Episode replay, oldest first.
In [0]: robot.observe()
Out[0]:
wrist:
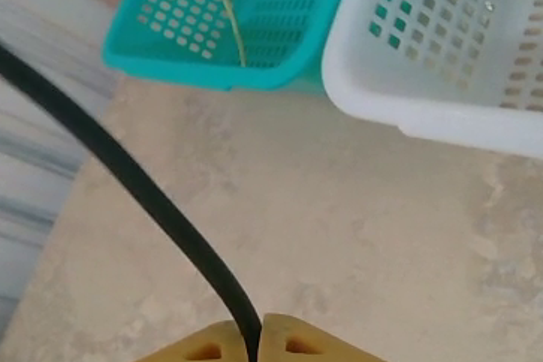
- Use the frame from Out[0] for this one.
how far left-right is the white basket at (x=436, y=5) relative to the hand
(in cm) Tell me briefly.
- 10 centimeters right, roughly.
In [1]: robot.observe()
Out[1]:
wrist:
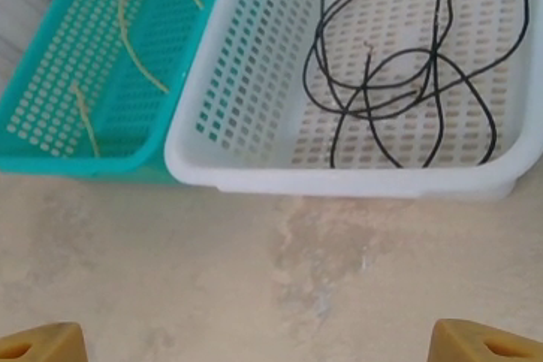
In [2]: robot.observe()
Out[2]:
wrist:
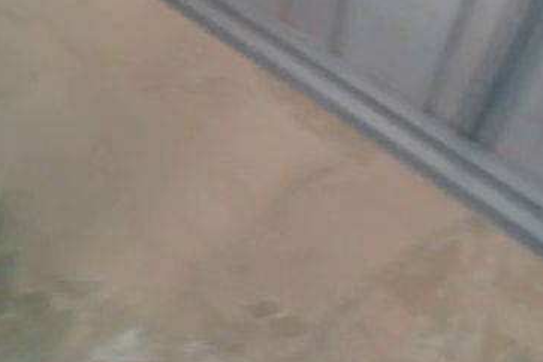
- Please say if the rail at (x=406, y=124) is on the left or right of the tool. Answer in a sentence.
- That's right.
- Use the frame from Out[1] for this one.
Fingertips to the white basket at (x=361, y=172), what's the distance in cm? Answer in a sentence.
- Distance is 26 centimeters.
